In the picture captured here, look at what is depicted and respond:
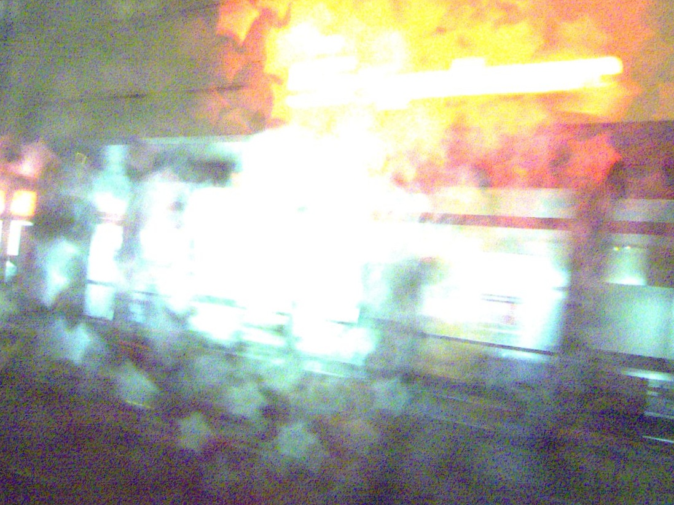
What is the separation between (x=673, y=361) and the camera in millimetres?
7318

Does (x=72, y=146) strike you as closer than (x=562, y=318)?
No

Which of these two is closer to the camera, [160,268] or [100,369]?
[100,369]

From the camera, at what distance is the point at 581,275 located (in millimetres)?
6241

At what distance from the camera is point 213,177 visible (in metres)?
10.6

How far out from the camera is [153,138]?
29.7 feet

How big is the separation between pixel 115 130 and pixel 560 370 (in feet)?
23.7

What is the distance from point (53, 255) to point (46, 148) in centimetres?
518

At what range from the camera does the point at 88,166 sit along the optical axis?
12.1 metres

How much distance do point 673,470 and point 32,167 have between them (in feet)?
49.3

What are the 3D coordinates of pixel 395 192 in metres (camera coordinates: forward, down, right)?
(9.13, -0.84, 0.84)

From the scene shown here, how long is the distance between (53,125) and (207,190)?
9.08 feet

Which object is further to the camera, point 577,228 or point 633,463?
point 633,463

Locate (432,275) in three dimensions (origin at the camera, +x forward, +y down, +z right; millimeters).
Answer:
(8781, 329, 1335)

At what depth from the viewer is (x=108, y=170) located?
12.4 metres

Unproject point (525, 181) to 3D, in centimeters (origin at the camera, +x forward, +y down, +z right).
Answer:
(827, -88, 244)

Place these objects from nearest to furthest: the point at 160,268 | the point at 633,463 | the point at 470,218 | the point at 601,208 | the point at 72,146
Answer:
1. the point at 633,463
2. the point at 601,208
3. the point at 470,218
4. the point at 72,146
5. the point at 160,268

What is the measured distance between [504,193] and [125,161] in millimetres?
6763

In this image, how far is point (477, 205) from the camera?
348 inches

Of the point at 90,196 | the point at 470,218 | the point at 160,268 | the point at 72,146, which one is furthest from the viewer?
the point at 90,196

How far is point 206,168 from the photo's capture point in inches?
417

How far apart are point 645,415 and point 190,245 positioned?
8.40 meters

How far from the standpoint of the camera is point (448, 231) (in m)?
8.94
